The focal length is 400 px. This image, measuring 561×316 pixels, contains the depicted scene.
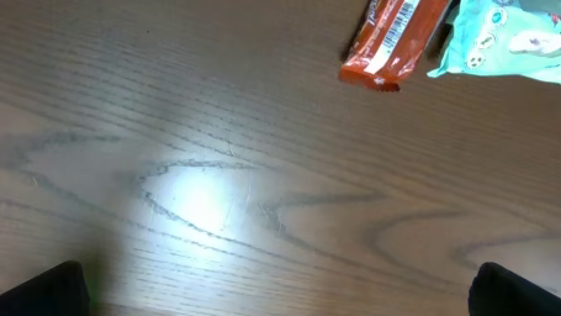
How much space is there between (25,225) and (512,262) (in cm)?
44.8

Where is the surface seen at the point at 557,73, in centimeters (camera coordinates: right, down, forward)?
(20.0, -6.1, 28.6)

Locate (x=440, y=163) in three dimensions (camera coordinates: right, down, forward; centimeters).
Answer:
(13.7, 0.5, 34.3)

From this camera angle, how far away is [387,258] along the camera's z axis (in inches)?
15.02

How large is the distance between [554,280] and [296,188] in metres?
0.301

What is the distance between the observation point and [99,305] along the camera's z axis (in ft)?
1.202

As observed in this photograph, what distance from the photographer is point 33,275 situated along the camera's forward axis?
1.131 feet

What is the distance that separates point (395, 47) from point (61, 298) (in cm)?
24.7

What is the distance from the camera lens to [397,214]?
14.18 inches

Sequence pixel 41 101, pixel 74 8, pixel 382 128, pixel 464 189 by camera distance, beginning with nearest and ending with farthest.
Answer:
pixel 74 8 → pixel 41 101 → pixel 382 128 → pixel 464 189

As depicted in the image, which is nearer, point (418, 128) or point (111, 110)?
point (111, 110)

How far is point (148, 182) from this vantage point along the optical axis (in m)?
0.320

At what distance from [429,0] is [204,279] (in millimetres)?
292

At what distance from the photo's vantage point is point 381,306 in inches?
16.04

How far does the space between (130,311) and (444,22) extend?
0.364m

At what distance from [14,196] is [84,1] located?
6.49 inches

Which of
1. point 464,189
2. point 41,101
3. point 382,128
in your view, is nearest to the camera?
point 41,101

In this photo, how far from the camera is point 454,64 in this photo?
0.280m

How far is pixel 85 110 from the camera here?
11.40 inches

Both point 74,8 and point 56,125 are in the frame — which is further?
point 56,125

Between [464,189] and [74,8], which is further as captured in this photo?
[464,189]

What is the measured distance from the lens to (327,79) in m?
0.300

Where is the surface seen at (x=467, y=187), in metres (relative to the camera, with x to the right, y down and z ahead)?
(0.166, 0.025, 0.356)
